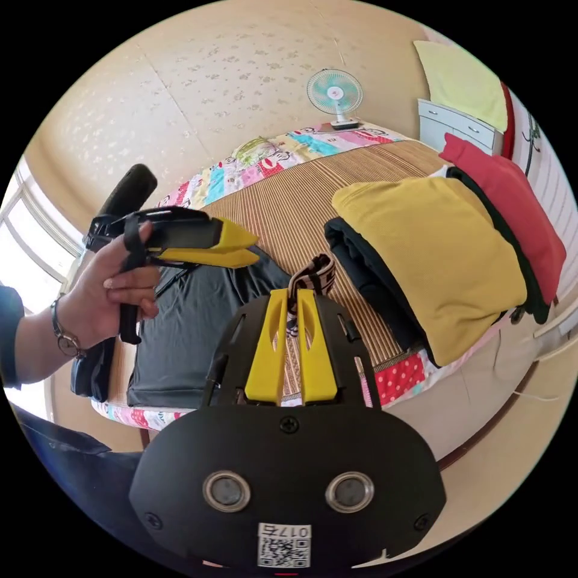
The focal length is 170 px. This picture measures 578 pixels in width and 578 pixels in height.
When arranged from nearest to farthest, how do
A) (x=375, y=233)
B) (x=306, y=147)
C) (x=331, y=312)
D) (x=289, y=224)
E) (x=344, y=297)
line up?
(x=331, y=312) < (x=375, y=233) < (x=344, y=297) < (x=289, y=224) < (x=306, y=147)

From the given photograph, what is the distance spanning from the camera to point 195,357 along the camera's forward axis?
274mm

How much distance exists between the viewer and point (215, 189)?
2.091 feet

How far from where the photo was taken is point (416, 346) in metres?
0.18

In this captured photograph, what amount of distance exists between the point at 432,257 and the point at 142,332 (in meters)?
0.60

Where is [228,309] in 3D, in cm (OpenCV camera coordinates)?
(-10.8, 2.6, 30.4)

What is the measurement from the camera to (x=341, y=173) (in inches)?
16.08

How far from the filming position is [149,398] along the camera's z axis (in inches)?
9.90

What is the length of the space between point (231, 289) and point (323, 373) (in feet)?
0.94

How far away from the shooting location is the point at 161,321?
0.35 meters

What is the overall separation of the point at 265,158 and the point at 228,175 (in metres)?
0.20

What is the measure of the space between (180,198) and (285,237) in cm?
86.1

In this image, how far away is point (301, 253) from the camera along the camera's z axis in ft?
1.05

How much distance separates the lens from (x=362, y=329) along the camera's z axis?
226mm

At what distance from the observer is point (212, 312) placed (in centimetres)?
31.1

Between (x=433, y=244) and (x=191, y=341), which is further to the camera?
(x=191, y=341)

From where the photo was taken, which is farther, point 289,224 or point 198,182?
point 198,182

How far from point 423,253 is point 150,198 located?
62.84 inches

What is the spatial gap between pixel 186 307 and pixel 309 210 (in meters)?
0.36

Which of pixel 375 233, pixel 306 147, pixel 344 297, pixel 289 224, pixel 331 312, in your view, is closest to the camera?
pixel 331 312

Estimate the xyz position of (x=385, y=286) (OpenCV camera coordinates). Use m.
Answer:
(0.139, -0.013, 0.212)

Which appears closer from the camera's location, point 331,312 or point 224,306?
point 331,312

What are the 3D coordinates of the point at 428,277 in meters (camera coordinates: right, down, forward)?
(0.132, -0.017, 0.122)
